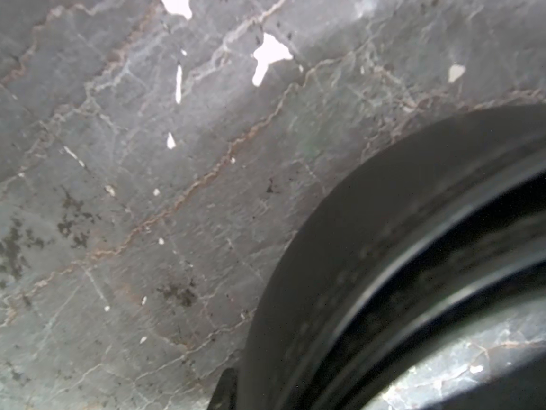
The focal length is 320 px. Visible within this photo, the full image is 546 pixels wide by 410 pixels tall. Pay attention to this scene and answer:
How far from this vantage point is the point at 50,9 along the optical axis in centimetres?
7.0

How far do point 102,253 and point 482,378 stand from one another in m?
0.110

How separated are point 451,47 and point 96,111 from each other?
0.083m

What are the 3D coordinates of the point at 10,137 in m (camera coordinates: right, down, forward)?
(-0.062, -0.015, 0.074)

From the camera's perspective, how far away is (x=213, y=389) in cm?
8.8

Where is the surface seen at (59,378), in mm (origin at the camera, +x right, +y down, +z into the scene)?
(-60, 46, 87)

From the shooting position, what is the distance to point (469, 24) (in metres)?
0.074

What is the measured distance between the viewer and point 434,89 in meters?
0.076

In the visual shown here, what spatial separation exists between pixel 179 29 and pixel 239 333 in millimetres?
72

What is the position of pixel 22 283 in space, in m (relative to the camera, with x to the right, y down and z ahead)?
(-0.066, 0.019, 0.081)

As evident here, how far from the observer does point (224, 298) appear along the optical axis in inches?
3.30

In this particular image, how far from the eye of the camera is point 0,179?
3.00 inches

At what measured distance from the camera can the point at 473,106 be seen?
77 mm

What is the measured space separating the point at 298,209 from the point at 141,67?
1.90 inches

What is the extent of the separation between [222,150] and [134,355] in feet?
0.191

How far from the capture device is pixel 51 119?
0.074 m

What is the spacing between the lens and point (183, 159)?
77 millimetres
